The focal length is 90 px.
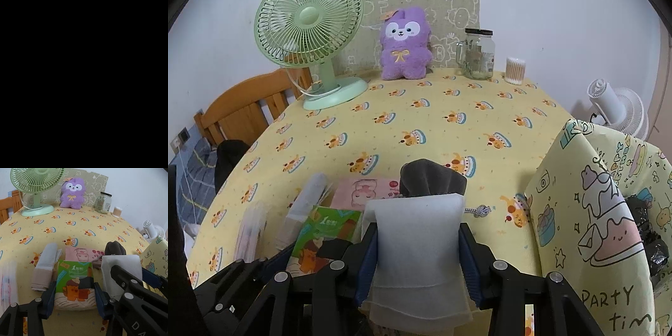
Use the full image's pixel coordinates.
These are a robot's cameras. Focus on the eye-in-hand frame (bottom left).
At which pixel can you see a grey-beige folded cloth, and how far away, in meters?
[45, 264], 0.126 meters

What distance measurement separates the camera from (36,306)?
0.184 ft

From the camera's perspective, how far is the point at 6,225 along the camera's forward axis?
0.734 feet

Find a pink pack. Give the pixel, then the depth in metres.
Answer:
[82, 254], 0.166 metres

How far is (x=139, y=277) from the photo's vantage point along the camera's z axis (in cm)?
10.7

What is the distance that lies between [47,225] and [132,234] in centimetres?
36.5

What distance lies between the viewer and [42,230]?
224 mm

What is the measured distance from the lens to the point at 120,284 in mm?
81

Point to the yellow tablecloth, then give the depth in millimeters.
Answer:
(60,231), 236 millimeters

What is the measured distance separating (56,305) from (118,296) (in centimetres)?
8.2

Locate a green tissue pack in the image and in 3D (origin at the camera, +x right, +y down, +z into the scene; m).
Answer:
(75,282), at (-0.010, 0.038, 0.102)

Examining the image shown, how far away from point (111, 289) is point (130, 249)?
186 millimetres

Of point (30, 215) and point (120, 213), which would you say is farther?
point (120, 213)

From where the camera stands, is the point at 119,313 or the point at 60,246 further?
the point at 60,246

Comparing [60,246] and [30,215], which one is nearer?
[60,246]

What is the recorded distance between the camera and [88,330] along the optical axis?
78 mm

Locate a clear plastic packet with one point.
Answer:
[6,284]

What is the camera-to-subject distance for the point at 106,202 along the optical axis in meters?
0.447

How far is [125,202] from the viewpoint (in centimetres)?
55.9

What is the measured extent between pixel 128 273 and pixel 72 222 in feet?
0.875

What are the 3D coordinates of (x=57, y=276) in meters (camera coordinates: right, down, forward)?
(-0.034, 0.031, 0.105)

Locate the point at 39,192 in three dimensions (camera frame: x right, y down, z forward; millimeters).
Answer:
(-191, -283, 293)
